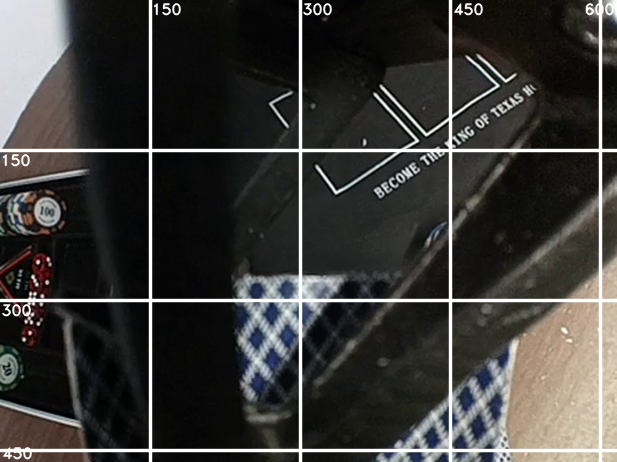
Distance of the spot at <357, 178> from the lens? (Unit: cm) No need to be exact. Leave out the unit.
32
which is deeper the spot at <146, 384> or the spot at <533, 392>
spot at <533, 392>
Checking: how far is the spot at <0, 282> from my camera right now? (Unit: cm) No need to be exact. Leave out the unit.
37
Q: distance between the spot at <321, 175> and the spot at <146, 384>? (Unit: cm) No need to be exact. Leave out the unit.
29
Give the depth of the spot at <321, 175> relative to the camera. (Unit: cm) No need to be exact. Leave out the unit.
32
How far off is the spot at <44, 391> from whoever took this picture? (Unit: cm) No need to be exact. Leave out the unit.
32
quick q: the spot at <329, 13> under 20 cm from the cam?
Yes.
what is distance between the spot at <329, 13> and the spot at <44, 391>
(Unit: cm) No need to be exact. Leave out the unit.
36
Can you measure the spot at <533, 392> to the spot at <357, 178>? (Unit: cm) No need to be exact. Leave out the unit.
18
